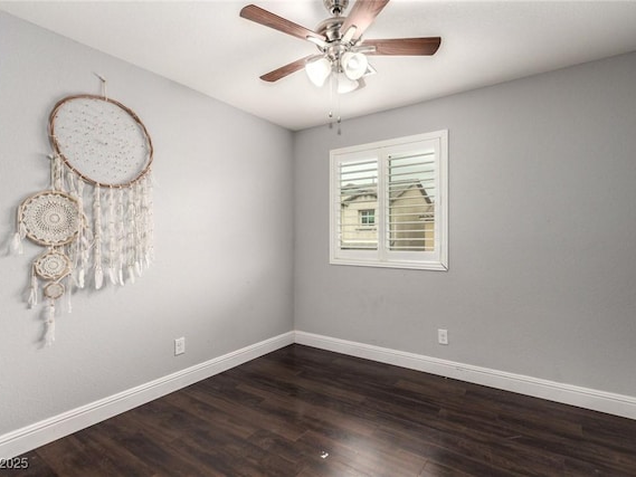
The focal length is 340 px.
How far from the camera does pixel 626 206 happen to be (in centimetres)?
220

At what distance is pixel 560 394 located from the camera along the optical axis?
2405 millimetres

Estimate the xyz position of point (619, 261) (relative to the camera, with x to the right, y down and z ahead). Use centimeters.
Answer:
(200, 16, 222)

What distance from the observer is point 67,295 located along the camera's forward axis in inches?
82.0

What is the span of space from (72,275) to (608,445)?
3.30 m

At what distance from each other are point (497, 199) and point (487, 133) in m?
0.53

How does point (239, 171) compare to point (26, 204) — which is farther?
point (239, 171)

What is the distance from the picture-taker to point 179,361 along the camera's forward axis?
8.93ft

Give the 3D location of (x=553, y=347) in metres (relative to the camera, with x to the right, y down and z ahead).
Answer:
(1.71, 0.79, 2.44)

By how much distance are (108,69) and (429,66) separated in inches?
85.3

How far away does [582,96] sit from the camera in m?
2.33

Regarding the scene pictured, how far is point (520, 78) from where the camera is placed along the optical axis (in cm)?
254

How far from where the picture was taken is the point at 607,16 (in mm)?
1830

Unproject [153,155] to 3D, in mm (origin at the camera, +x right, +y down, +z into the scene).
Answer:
(-1209, -610, 2531)

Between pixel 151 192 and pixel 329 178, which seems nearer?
pixel 151 192

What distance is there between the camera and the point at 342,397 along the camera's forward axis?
8.36 feet

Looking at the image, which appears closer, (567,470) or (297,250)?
(567,470)

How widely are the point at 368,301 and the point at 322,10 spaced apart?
2.42m

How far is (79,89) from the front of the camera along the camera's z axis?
7.03ft

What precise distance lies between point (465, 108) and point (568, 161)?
862 millimetres

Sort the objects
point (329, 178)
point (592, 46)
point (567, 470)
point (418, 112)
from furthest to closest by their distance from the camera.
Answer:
1. point (329, 178)
2. point (418, 112)
3. point (592, 46)
4. point (567, 470)

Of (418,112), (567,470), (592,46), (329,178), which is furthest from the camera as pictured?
(329,178)

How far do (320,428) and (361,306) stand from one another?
4.62 ft
